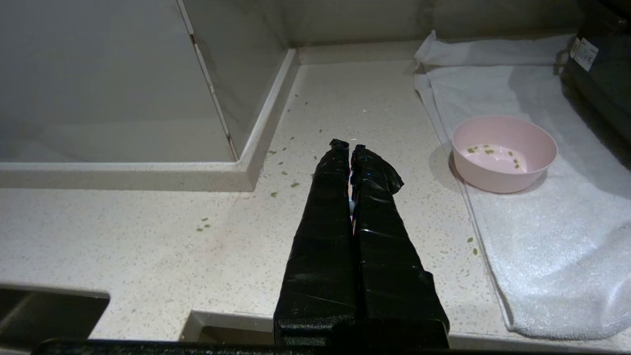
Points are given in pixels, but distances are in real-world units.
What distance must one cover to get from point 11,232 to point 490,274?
63.2cm

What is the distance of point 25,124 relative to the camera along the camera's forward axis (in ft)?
1.48

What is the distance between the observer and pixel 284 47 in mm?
687

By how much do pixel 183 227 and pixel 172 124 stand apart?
136 millimetres

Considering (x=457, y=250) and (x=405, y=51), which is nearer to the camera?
(x=457, y=250)

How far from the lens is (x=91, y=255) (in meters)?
0.41

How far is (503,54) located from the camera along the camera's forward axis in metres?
0.60

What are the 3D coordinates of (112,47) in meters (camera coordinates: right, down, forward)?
(-0.223, -0.146, 0.343)

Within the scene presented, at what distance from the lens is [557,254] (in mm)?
336

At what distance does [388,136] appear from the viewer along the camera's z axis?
0.52 meters

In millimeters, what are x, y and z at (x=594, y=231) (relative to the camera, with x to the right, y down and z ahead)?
(303, 55, 350)

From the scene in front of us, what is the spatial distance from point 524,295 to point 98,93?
0.53 m

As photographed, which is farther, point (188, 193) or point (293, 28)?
point (293, 28)

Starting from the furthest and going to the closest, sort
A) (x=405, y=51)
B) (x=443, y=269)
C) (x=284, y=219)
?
(x=405, y=51)
(x=284, y=219)
(x=443, y=269)

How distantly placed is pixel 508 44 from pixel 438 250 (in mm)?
496

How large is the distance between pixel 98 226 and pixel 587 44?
0.73m

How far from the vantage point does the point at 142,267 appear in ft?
1.26

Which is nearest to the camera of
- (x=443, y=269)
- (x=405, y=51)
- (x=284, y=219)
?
(x=443, y=269)

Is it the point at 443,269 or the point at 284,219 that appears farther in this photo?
the point at 284,219

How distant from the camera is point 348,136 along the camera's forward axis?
532mm

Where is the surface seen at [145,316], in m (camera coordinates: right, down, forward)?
(-0.184, 0.144, 0.340)

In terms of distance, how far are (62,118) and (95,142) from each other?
0.158 feet

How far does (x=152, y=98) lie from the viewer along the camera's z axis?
15.11 inches
